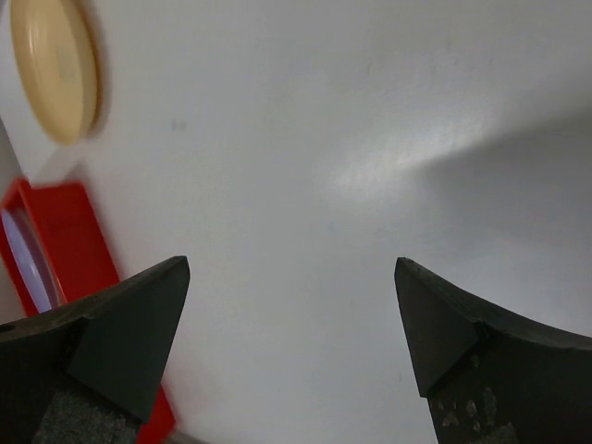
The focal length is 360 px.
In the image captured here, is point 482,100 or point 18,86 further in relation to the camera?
point 18,86

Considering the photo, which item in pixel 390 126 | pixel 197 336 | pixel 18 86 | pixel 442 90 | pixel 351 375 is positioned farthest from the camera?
pixel 18 86

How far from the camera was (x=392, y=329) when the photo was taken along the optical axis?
248 millimetres

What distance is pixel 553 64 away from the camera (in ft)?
0.517

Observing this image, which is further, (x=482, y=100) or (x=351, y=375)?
(x=351, y=375)

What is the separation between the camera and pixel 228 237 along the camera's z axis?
337 mm

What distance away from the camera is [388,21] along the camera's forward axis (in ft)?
0.647

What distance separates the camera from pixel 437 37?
0.184 meters

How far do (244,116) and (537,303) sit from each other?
0.231m

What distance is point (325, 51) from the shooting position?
22.5cm

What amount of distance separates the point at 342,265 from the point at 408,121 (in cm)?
10.9

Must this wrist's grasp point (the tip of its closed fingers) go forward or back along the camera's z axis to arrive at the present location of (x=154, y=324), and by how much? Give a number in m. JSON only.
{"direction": "back", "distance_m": 0.033}

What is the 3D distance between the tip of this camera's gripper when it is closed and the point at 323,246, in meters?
0.120

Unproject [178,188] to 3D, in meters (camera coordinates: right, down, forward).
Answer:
(-0.129, -0.032, 0.370)

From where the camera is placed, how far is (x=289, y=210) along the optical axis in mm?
280

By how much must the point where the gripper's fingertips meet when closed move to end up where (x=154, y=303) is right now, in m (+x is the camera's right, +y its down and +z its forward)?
(-0.042, 0.008, -0.033)

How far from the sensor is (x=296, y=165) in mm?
264

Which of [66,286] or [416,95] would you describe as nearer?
[416,95]

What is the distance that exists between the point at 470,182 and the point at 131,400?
0.587 feet

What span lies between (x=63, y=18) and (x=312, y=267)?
425mm

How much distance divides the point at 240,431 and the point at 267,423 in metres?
0.067

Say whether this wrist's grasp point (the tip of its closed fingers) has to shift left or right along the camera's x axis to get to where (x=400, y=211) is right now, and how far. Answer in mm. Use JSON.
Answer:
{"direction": "right", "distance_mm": 65}

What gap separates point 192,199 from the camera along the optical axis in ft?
1.174

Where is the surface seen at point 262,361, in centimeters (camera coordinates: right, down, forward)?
(-4.1, 14.0, 35.6)

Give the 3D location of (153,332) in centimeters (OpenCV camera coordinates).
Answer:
(-4.8, 3.6, 11.5)

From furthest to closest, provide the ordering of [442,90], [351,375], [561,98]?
[351,375]
[442,90]
[561,98]

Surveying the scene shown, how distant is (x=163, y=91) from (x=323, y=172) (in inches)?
7.71
